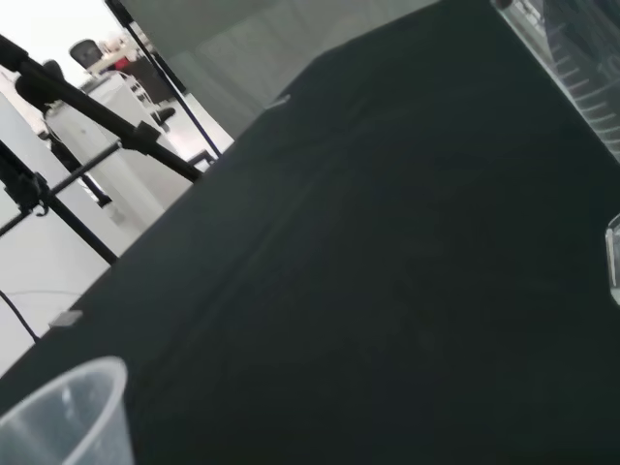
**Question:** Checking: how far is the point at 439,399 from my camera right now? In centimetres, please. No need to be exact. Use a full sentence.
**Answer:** Measured from the camera, the point at 439,399 is 26 centimetres away.

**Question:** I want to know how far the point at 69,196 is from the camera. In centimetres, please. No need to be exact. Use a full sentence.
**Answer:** Along the camera's viewing axis, the point at 69,196 is 252 centimetres out.

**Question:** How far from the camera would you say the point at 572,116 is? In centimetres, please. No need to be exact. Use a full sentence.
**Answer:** Along the camera's viewing axis, the point at 572,116 is 39 centimetres out.

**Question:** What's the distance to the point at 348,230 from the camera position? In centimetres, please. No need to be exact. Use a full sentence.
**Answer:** Relative to the camera, the point at 348,230 sits at a depth of 43 centimetres.

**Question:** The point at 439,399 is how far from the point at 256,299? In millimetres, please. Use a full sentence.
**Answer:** A string stretched from the point at 256,299 to the point at 439,399 would measure 185 millimetres.

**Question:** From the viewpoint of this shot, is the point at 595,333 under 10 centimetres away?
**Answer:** No

